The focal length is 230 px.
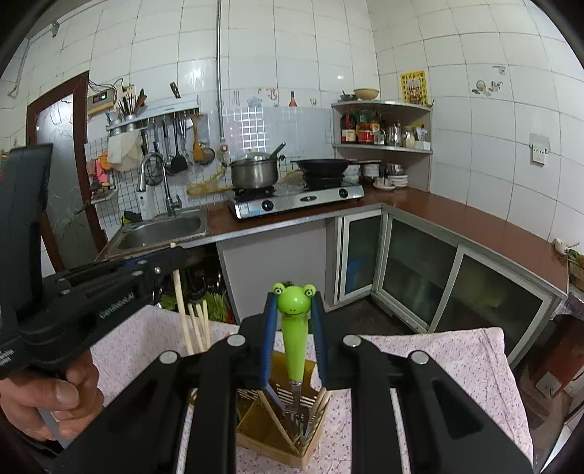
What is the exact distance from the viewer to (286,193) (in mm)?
1088

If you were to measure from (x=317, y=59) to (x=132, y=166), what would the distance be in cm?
145.7

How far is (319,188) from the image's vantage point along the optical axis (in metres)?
1.16

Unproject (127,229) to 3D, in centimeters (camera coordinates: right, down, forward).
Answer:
(-92.2, -5.7, 101.0)

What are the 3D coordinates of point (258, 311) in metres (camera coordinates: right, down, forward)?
(-0.192, 0.404, 1.200)

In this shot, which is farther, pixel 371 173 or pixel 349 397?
pixel 371 173

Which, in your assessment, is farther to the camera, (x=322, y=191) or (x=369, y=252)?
(x=369, y=252)

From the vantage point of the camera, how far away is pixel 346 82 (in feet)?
4.69

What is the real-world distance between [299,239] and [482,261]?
884mm

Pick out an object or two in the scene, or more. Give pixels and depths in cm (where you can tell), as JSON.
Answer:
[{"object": "wooden utensil holder", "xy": [269, 434]}, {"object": "pink floral-print cloth", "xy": [456, 361], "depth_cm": 29.5}]

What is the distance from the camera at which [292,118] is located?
4.572 ft

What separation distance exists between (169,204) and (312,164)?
847 millimetres

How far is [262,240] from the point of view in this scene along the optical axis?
104.8 centimetres

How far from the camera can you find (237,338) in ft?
0.26

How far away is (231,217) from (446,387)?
1.11 metres

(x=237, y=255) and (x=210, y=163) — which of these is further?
(x=210, y=163)

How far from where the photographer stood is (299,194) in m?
1.07

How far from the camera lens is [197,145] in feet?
3.76
